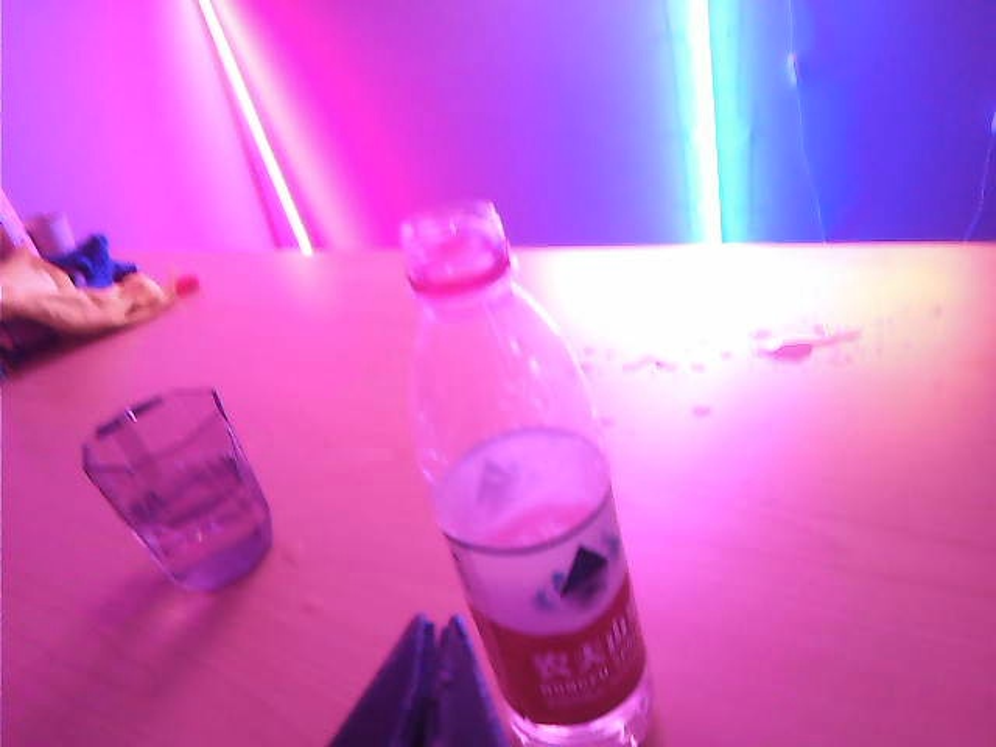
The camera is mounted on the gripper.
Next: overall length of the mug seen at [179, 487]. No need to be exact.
0.12m

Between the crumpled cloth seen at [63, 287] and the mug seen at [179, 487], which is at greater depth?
the crumpled cloth

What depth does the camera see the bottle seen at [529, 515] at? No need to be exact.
0.23m

